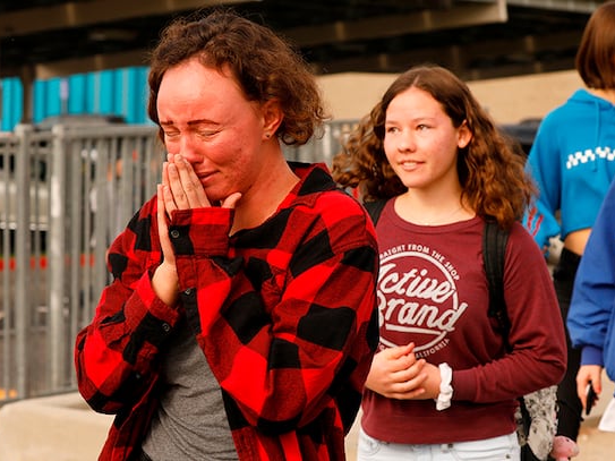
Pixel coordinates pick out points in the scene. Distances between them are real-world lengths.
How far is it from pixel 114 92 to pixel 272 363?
7330 centimetres

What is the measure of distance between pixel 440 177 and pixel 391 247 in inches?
11.5

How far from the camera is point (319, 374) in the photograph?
3795mm

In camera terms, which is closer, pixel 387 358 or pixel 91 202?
pixel 387 358

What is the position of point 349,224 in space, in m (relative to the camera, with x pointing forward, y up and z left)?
(3.98, 0.01, -0.08)

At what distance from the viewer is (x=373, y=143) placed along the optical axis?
6.56m

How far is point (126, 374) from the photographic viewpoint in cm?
399

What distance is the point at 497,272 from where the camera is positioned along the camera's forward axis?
5.81m

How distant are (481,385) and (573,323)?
1413mm

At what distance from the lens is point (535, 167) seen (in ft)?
28.4

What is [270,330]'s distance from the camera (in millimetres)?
3894

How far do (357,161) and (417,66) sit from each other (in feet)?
1.17

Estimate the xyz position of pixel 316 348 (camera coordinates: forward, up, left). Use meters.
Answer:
(3.83, -0.22, -0.02)

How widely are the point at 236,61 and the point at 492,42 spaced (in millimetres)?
58690

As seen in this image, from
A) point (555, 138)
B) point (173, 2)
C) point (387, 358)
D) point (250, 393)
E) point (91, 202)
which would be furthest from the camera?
point (173, 2)

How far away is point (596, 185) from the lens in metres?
8.41

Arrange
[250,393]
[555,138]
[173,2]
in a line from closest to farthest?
[250,393] < [555,138] < [173,2]

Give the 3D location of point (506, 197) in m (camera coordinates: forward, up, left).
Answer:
(6.04, 0.09, -0.58)

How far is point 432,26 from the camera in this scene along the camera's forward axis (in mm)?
44232

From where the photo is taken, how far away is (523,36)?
6169 cm

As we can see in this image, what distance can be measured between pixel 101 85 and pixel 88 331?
7301 centimetres

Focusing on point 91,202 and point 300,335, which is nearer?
point 300,335

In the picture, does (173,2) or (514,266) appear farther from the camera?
(173,2)
